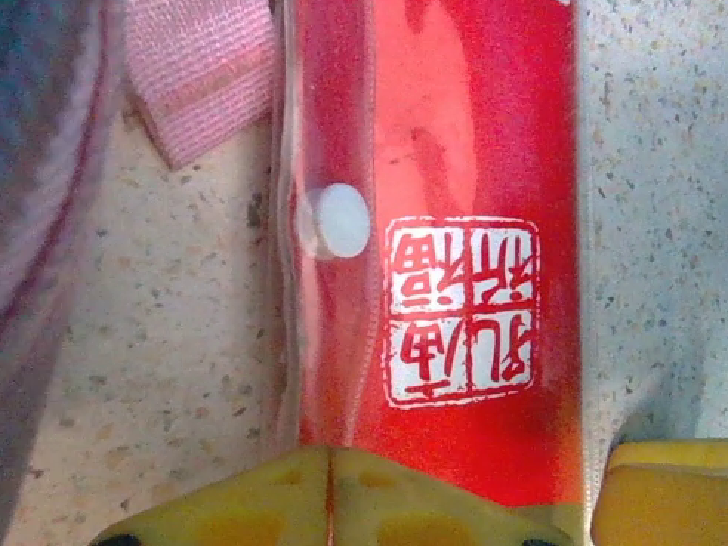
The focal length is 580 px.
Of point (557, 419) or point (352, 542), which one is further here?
point (557, 419)

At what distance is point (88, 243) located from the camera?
0.085 metres

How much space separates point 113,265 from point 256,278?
0.079 ft

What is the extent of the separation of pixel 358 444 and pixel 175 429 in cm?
3.2

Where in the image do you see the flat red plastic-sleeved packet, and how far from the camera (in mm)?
[471, 209], 114 mm

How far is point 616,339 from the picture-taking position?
15.3cm

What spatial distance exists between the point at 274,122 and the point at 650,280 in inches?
4.52

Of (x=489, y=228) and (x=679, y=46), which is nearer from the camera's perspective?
(x=489, y=228)

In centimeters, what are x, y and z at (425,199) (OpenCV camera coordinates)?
(1.1, -1.4, 10.9)

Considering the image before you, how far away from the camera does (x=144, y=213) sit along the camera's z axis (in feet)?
0.292

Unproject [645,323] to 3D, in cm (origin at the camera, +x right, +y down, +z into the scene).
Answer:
(7.5, 1.3, 16.0)

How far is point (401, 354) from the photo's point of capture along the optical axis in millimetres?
107

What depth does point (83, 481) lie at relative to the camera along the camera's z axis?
85 millimetres

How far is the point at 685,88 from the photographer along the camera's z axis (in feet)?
0.552

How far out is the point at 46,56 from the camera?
8.0 centimetres

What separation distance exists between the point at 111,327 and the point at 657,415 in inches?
5.72

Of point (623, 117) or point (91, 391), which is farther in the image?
point (623, 117)

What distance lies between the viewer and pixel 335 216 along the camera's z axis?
0.094 meters
